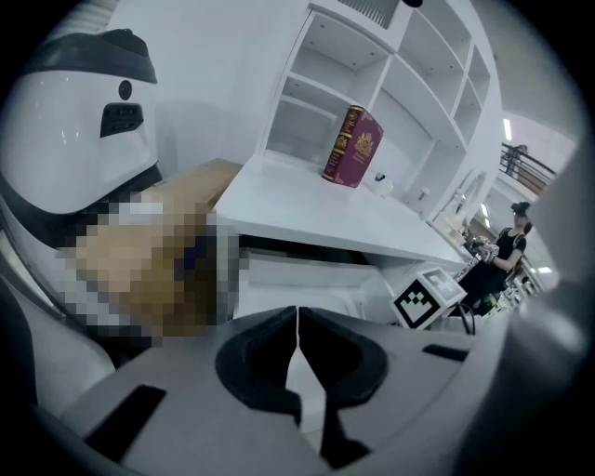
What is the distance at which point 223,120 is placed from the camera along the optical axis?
0.473 meters

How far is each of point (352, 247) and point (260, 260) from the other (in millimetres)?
159

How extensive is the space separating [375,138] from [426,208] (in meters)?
0.681

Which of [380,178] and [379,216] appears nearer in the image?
[379,216]

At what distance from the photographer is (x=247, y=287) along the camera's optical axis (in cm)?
27.9

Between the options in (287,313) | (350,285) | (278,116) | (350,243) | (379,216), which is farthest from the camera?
(278,116)

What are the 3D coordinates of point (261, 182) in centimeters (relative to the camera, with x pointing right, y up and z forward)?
(-5.5, 8.8, 21.3)

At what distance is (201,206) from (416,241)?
1.600 feet

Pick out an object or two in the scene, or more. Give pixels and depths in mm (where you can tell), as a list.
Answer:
- red book (353, 147): 344 mm
- person (511, 246)

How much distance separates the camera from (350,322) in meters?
0.072

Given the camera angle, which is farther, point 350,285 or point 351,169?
point 351,169

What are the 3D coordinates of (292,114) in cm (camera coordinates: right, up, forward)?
(-1.7, 53.9, 50.0)

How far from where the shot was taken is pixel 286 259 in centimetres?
26.7

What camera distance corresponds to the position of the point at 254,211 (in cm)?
13.9

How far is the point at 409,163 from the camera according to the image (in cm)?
70.7

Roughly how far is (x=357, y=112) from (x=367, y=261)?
0.431 m

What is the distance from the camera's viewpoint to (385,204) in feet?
1.617

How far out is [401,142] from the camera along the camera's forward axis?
2.038ft
